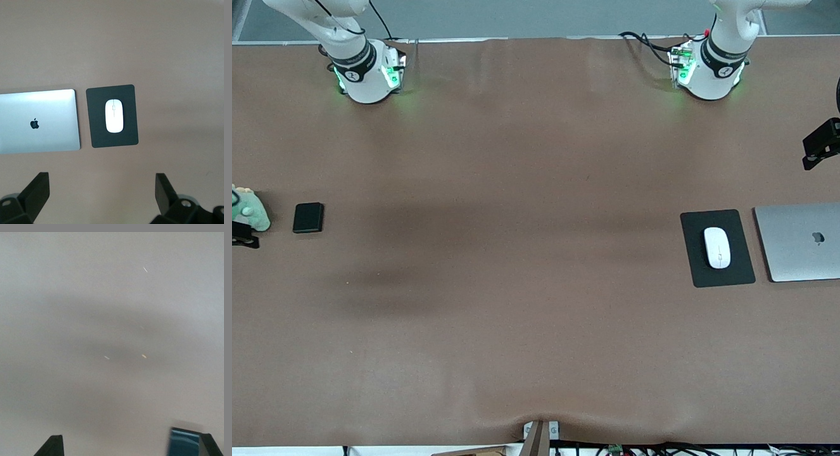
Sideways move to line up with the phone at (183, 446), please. 9.5 centimetres right
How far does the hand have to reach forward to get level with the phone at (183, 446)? about 32.9 centimetres
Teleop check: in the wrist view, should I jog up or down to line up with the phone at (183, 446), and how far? 18.6 centimetres down
